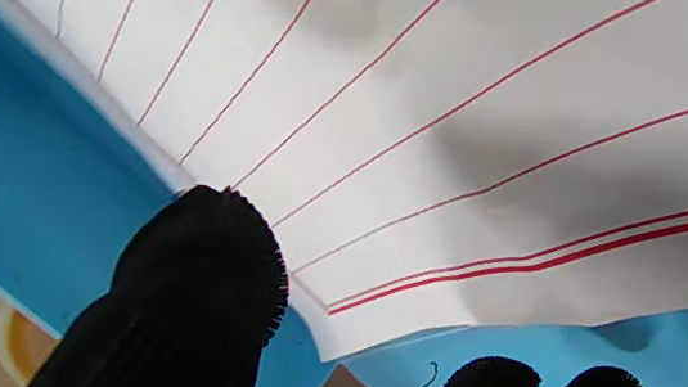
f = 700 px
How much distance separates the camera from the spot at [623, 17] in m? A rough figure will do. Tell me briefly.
Close to 0.11 meters.
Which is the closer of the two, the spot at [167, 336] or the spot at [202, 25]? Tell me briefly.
The spot at [167, 336] is closest.
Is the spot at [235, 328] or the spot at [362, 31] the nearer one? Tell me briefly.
The nearer one is the spot at [235, 328].
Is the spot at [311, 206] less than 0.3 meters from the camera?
yes
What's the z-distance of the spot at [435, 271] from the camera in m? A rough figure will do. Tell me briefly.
The spot at [435, 271] sits about 0.19 meters away.
